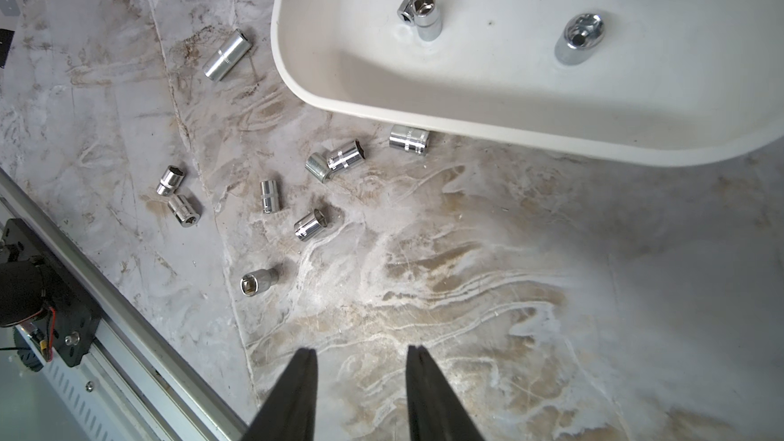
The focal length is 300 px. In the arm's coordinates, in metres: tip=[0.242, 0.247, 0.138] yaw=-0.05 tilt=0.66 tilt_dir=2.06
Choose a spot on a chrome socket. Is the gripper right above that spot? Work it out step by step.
Chrome socket: at (308, 227)
Spot straight below the gripper: (428, 286)
Error right in the image ≈ -0.087 m
Error up in the image ≈ 0.036 m
Image right, in the arm's axes = (cos(yaw), sin(yaw)) = (cos(-0.05), sin(-0.05)) = (0.999, -0.050)
Image up, in the arm's axes = (-sin(yaw), cos(yaw)) = (0.050, 0.999)
Move = error right × image right + error up × image up = -0.087 × (0.999, -0.050) + 0.036 × (0.050, 0.999) = (-0.085, 0.040) m
Goal = tip + move = (0.242, 0.247) + (-0.085, 0.040) = (0.157, 0.287) m
Distance to move = √((-0.085)² + 0.040²) = 0.094 m
Lined up (within 0.02 m)? 0.094 ≥ 0.02, so no
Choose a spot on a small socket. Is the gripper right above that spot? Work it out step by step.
Small socket: at (186, 214)
Spot straight below the gripper: (428, 286)
Error right in the image ≈ -0.214 m
Error up in the image ≈ 0.044 m
Image right, in the arm's axes = (cos(yaw), sin(yaw)) = (cos(-0.05), sin(-0.05)) = (0.999, -0.050)
Image up, in the arm's axes = (-sin(yaw), cos(yaw)) = (0.050, 0.999)
Move = error right × image right + error up × image up = -0.214 × (0.999, -0.050) + 0.044 × (0.050, 0.999) = (-0.212, 0.055) m
Goal = tip + move = (0.242, 0.247) + (-0.212, 0.055) = (0.030, 0.302) m
Distance to move = √((-0.212)² + 0.055²) = 0.219 m
Lined up (within 0.02 m)? 0.219 ≥ 0.02, so no
